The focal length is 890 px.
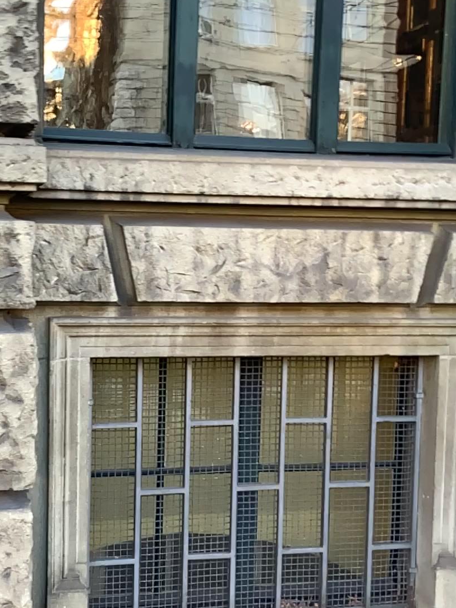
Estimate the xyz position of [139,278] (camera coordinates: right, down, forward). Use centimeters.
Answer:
(-29, -8, 285)

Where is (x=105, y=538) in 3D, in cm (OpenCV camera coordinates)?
(-43, 82, 310)

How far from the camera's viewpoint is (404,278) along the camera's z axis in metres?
3.11

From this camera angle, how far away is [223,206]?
9.49 ft

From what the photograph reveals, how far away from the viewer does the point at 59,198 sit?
2631mm

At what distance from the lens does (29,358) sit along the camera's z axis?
2.57 m

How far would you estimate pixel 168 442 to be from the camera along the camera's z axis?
3121 mm

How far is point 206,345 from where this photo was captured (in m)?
3.01

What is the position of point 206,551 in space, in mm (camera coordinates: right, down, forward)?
(-78, 886, 3207)

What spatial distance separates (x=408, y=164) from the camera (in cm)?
307

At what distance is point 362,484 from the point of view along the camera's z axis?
3.32 m

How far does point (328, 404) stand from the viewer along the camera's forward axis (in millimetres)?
3261
